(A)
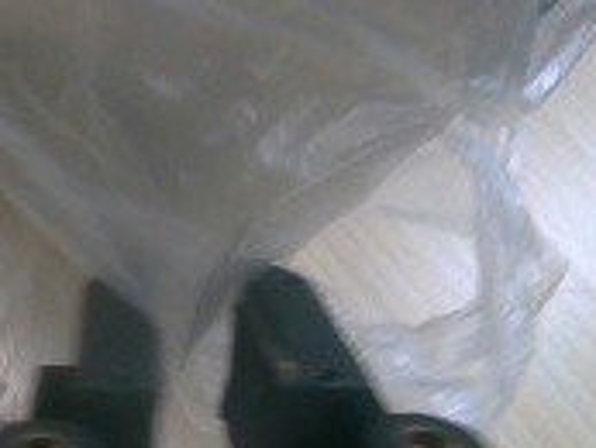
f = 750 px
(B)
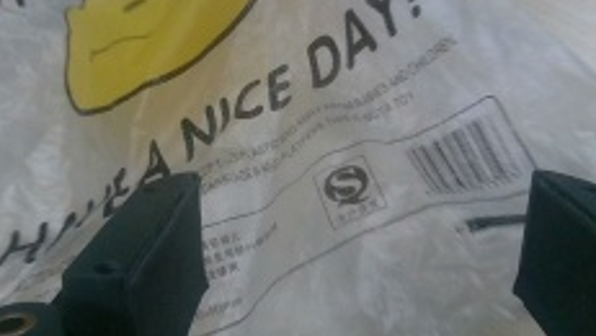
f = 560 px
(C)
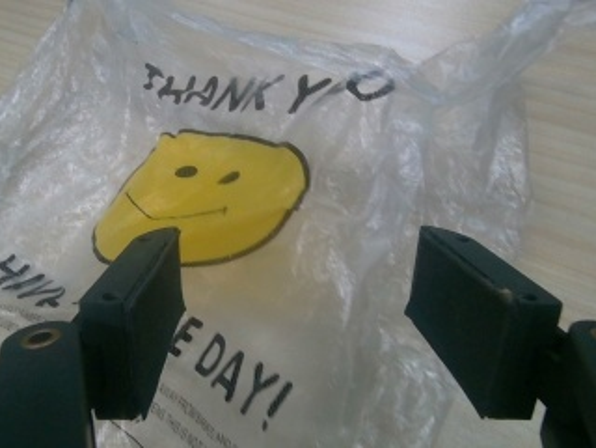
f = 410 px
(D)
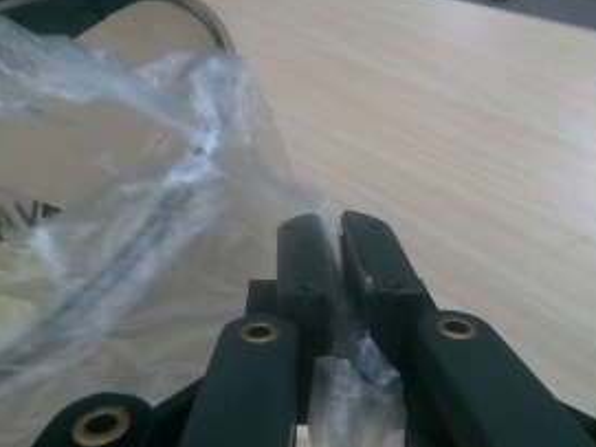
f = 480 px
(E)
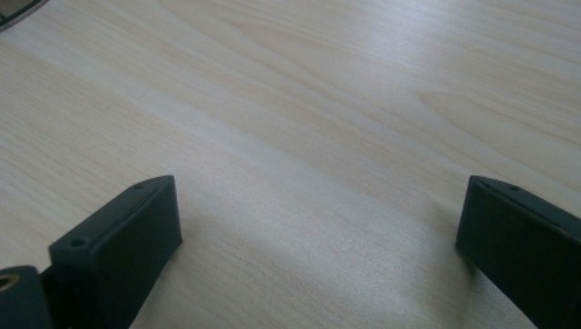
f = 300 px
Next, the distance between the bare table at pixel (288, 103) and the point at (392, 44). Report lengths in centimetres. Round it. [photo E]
About 6 centimeters.
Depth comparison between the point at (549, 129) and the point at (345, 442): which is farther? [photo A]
The point at (549, 129) is further.
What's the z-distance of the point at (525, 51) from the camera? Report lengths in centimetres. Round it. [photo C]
Maybe 21 centimeters.
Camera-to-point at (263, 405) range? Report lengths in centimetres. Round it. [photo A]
About 8 centimeters from the camera.
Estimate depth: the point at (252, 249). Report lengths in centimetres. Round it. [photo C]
It's 15 centimeters away.
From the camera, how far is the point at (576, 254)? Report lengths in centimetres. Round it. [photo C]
The camera is 16 centimeters from the point at (576, 254).
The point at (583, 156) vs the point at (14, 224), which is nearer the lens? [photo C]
The point at (14, 224), by the look of it.
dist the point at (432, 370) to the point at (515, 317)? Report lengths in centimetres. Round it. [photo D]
Roughly 18 centimeters.
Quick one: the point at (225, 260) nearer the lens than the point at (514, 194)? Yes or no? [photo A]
Yes.
